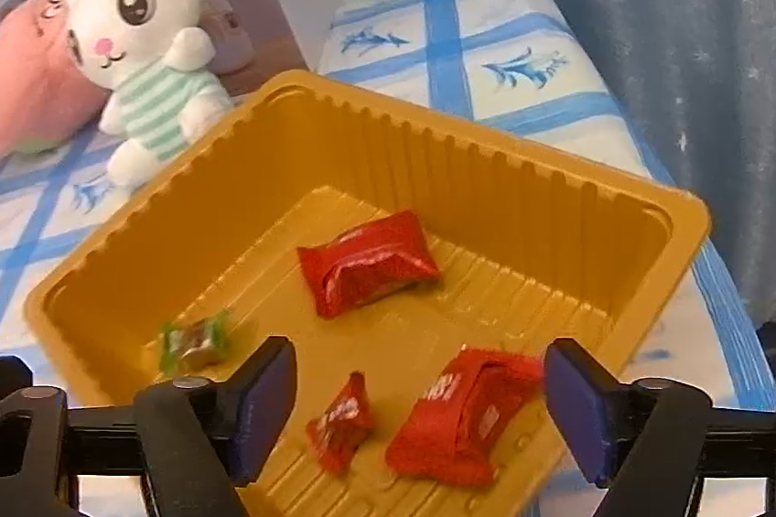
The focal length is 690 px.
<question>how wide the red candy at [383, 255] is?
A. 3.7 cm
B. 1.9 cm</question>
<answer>A</answer>
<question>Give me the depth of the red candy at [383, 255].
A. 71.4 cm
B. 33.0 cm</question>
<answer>B</answer>
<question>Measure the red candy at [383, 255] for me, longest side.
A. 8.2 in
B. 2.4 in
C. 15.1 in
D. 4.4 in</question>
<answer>B</answer>
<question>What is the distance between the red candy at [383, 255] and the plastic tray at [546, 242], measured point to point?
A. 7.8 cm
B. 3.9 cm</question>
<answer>A</answer>
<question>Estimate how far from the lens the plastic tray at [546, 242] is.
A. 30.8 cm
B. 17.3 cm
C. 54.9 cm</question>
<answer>A</answer>
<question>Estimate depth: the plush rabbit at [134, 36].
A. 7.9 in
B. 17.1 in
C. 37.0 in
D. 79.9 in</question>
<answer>B</answer>
